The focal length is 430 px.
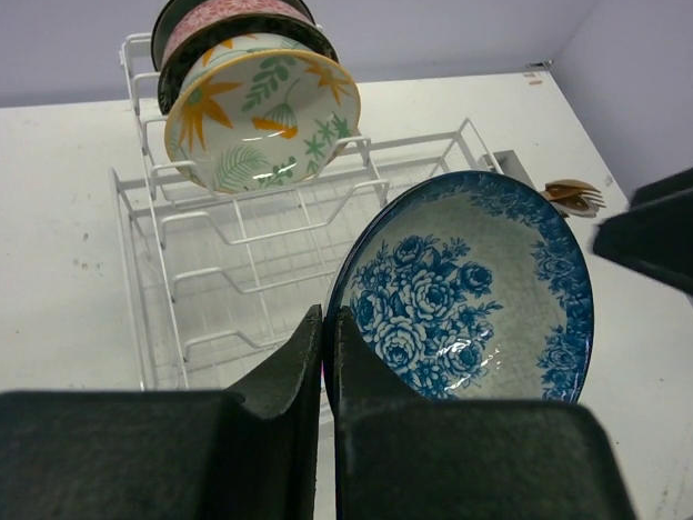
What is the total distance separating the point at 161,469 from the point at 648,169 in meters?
0.87

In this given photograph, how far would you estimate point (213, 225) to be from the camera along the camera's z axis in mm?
528

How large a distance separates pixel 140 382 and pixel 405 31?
1.987ft

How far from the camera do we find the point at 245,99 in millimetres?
296

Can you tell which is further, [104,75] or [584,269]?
[104,75]

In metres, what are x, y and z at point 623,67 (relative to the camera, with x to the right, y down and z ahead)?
(0.468, -0.325, 0.722)

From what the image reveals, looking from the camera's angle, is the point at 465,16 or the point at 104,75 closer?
the point at 104,75

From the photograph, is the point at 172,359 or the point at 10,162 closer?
the point at 172,359

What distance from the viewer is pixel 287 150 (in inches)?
12.53

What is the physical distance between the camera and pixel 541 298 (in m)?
0.19

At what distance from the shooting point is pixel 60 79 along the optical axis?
55.9cm

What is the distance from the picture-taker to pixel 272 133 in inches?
12.51

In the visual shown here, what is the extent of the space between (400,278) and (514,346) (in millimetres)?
60

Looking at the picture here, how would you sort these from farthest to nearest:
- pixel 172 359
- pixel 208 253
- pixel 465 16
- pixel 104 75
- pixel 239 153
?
pixel 465 16, pixel 104 75, pixel 208 253, pixel 172 359, pixel 239 153

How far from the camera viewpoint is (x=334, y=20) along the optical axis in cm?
60.6

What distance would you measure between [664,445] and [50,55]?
898 mm

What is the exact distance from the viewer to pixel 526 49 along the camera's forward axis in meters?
0.79

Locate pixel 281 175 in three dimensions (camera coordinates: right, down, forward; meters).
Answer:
(-0.047, -0.062, 0.318)

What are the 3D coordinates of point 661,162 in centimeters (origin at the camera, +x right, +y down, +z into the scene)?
(51.3, -15.8, 69.3)

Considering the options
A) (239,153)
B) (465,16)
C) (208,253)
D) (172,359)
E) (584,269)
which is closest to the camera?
(584,269)

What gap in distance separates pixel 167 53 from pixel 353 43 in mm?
467

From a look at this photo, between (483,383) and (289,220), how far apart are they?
413 millimetres

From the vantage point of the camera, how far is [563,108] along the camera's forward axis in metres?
0.77
